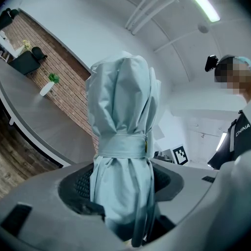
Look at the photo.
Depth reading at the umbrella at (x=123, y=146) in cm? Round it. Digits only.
9
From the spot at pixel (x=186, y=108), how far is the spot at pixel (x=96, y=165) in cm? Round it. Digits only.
168
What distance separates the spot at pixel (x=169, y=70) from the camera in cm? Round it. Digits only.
155
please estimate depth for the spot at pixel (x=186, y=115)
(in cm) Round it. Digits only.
129
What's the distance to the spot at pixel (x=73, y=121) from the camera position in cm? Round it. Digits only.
89
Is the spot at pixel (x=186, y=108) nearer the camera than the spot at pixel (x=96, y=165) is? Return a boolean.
false
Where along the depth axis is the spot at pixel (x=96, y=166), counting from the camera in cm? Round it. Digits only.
8
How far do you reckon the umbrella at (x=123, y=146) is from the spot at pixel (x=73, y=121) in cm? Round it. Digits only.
108
